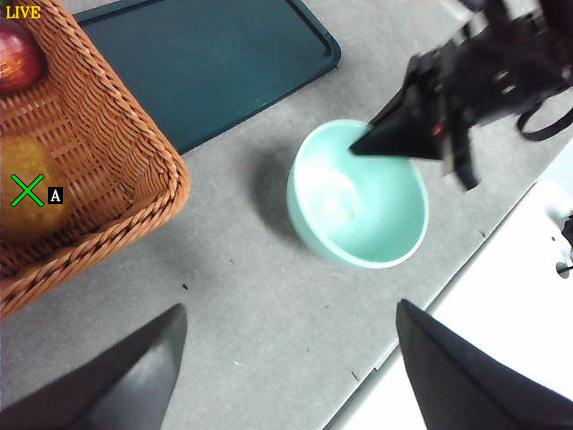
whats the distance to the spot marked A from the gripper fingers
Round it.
0.23 meters.

